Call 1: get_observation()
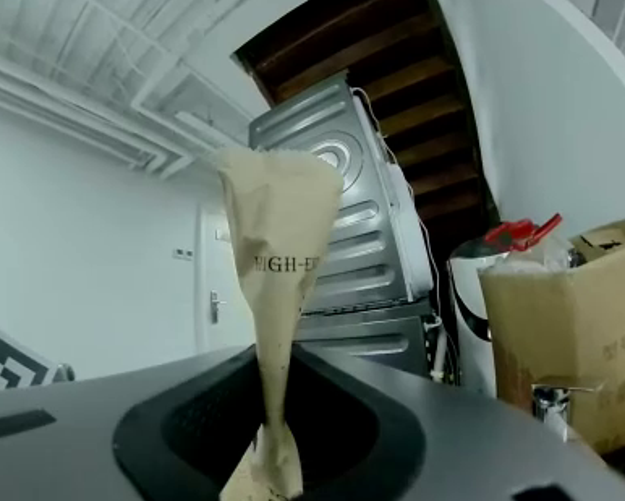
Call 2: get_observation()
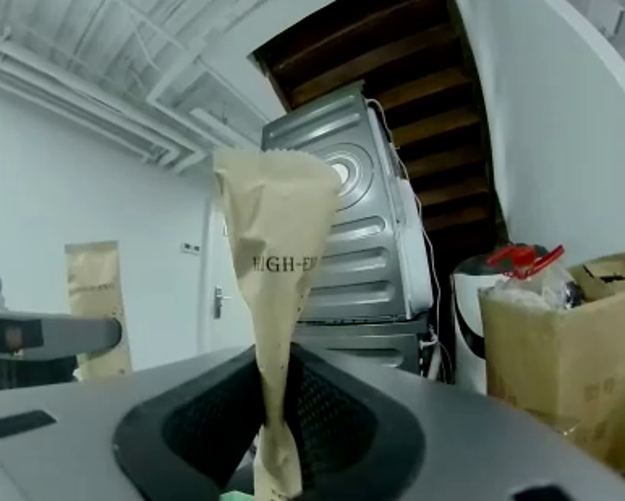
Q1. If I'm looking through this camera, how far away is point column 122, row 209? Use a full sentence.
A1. The z-distance from the camera to point column 122, row 209 is 1.62 m.

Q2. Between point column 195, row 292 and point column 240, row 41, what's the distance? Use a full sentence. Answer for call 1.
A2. A string stretched from point column 195, row 292 to point column 240, row 41 would measure 2.10 m.

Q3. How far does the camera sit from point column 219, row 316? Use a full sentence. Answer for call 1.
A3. Point column 219, row 316 sits 2.38 m from the camera.

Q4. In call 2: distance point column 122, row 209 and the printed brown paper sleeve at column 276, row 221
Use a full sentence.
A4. The distance separating point column 122, row 209 and the printed brown paper sleeve at column 276, row 221 is roughly 2.19 m.

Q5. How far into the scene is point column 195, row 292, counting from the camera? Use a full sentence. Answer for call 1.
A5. Point column 195, row 292 has a depth from the camera of 2.18 m.

